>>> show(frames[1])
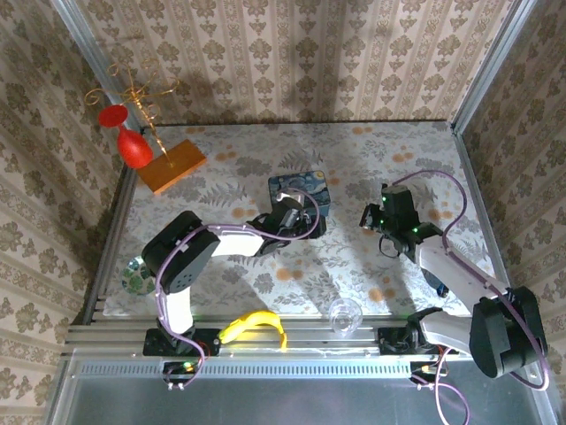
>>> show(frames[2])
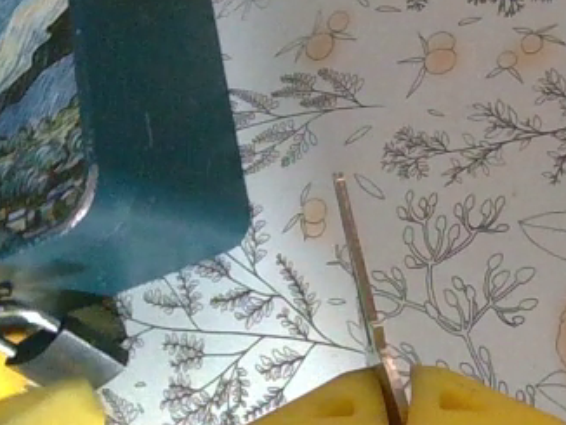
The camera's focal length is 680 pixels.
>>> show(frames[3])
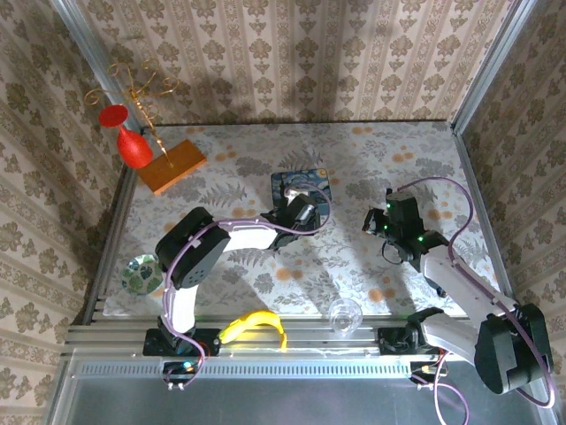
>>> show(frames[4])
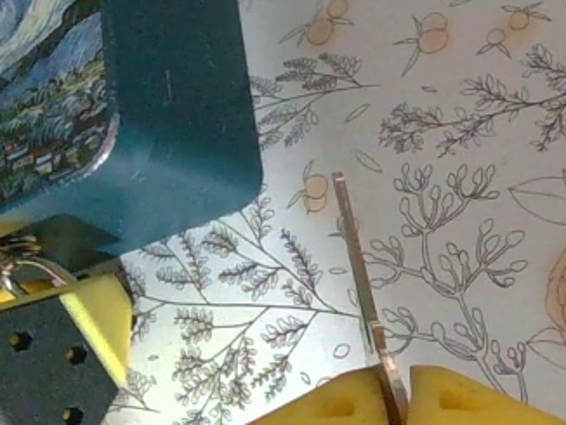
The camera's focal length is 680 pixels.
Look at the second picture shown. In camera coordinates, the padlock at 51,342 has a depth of 24.1cm.
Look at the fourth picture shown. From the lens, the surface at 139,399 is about 27.5cm away.
